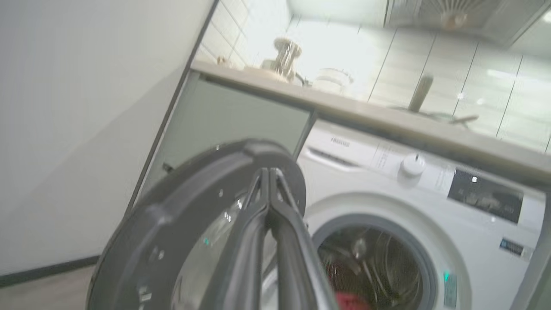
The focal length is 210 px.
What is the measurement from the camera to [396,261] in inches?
20.82

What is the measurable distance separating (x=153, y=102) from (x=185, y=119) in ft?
0.43

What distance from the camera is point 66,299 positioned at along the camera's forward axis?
66.7 cm

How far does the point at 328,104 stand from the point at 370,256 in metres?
0.43

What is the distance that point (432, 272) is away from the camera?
1.606 ft

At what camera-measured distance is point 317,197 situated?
0.60 meters

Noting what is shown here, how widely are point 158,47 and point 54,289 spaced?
93.1 centimetres

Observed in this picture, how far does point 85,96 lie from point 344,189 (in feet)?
2.68

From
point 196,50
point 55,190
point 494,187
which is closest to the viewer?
point 494,187

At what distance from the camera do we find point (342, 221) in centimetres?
58.5

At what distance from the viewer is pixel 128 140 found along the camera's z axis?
0.80 meters

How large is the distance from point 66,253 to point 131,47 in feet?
2.66

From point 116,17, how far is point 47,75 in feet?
0.83

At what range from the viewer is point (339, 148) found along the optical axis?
2.045ft

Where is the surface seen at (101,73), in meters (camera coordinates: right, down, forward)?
(-0.535, -0.229, 0.639)

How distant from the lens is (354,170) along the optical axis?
0.59 meters

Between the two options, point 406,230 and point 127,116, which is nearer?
point 406,230

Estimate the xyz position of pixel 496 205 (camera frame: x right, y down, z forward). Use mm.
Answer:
(526, 138, 470)

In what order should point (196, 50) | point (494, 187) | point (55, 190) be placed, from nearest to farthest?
point (494, 187) → point (55, 190) → point (196, 50)

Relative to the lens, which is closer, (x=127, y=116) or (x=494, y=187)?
(x=494, y=187)

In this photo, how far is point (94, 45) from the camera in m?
0.60

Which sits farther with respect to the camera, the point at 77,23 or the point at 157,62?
the point at 157,62

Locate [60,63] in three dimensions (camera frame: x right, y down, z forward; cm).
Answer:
(-58.5, -22.9, 55.1)
